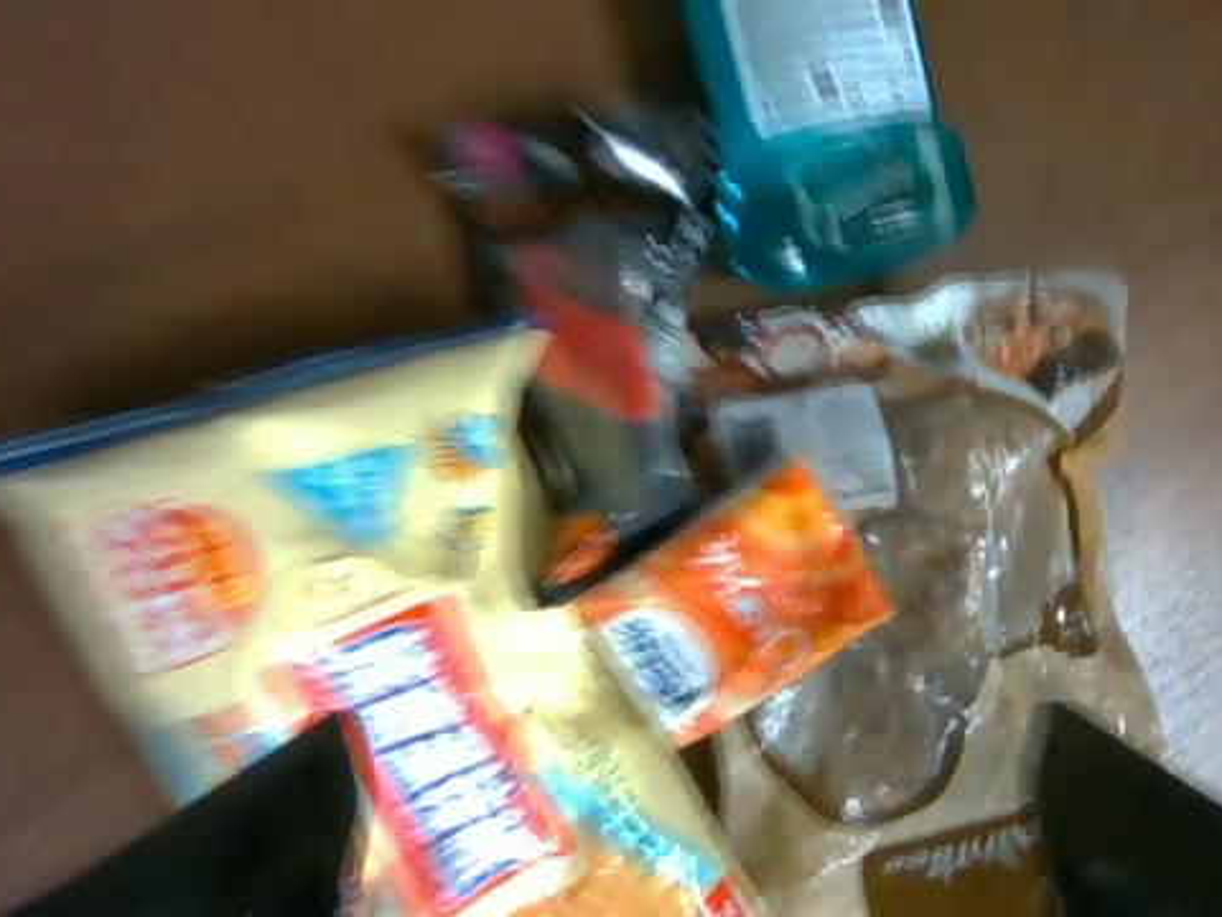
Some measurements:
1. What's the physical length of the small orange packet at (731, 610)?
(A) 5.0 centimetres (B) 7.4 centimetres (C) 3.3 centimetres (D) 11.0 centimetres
B
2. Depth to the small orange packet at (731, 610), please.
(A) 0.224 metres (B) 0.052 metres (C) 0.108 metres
A
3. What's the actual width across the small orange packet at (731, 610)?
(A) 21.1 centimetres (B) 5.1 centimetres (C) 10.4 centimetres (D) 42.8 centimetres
B
